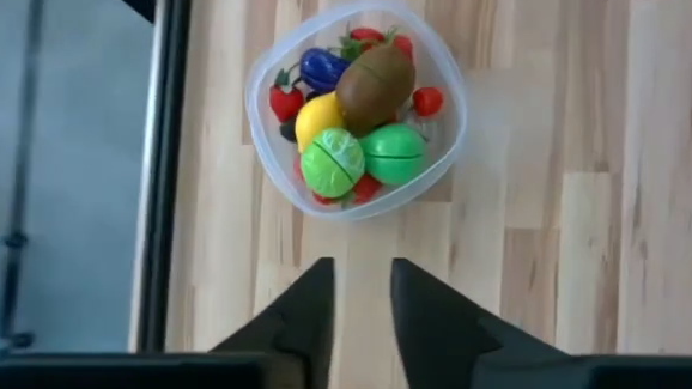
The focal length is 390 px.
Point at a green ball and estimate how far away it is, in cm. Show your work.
Pixel: (333, 166)
Edges: (309, 187), (355, 140)
Apparent span = sqrt((355 - 309)^2 + (187 - 140)^2) = 66 px
Physical span ≈ 5.1 cm
Distance from the camera = focal length * physical span / apparent span = 390 * 5.1 / 66 = 30.1 cm
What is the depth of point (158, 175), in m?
0.400
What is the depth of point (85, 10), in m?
1.521
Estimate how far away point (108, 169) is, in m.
1.441
